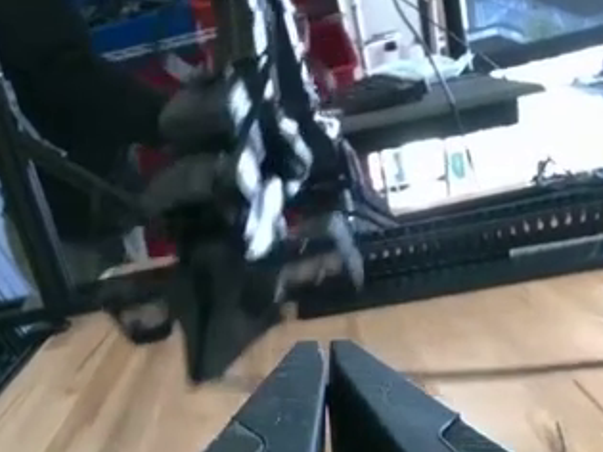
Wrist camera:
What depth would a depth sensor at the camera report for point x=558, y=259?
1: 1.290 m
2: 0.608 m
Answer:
2: 0.608 m
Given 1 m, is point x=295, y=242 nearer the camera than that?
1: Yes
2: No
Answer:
1: Yes
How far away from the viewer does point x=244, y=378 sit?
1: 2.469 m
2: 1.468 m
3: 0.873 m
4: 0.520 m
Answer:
4: 0.520 m
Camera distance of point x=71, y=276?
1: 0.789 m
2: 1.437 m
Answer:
1: 0.789 m
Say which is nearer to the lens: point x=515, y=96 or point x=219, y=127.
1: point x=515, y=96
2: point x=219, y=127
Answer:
2: point x=219, y=127
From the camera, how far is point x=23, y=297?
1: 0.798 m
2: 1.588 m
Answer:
1: 0.798 m
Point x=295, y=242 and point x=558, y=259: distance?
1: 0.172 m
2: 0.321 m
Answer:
2: 0.321 m
